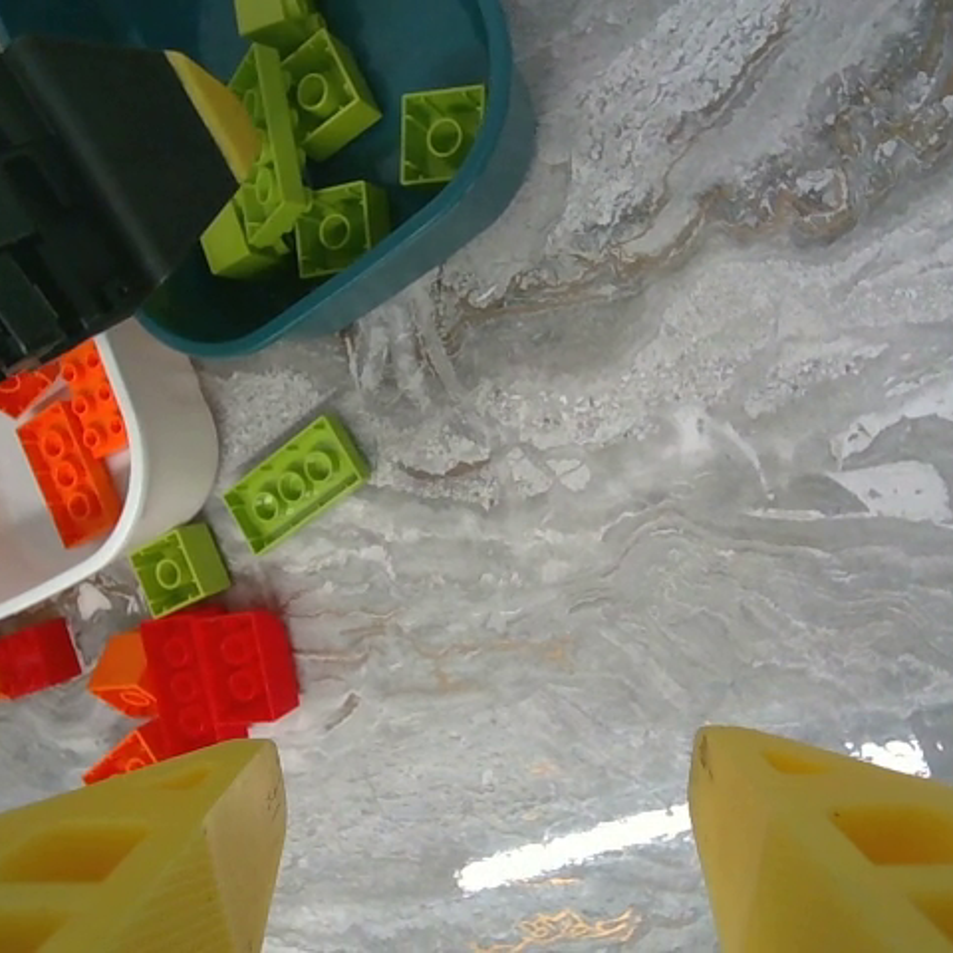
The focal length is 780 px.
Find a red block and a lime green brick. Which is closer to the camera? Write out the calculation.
Red block: pixel (34, 660), depth ≈ 37.8 cm
Lime green brick: pixel (318, 467), depth ≈ 32.3 cm
Comparison: 32.3 < 37.8
Closer: lime green brick
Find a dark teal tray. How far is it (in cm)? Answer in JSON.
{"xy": [409, 44], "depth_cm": 29.5}
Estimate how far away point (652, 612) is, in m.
0.286
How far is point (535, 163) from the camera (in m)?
0.286
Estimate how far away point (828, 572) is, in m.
0.263
